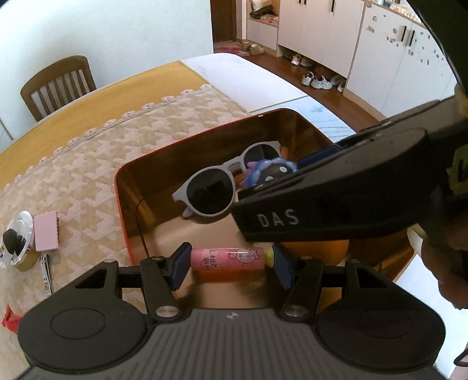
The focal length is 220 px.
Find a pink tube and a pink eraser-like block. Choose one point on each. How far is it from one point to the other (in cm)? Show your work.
Pink tube: at (204, 259), depth ~ 14.4 cm
Pink eraser-like block: at (46, 223), depth ~ 17.9 cm
Gap in the image plane ~ 19.0 cm
Depth gap = 17.9 - 14.4 = 3.5 cm
Distance = sqrt(gap in the image plane**2 + depth gap**2) = sqrt(19.0**2 + 3.5**2) = 19.3 cm
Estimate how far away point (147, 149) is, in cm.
26.3
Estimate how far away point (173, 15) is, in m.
0.802
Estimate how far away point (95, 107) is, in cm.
33.7
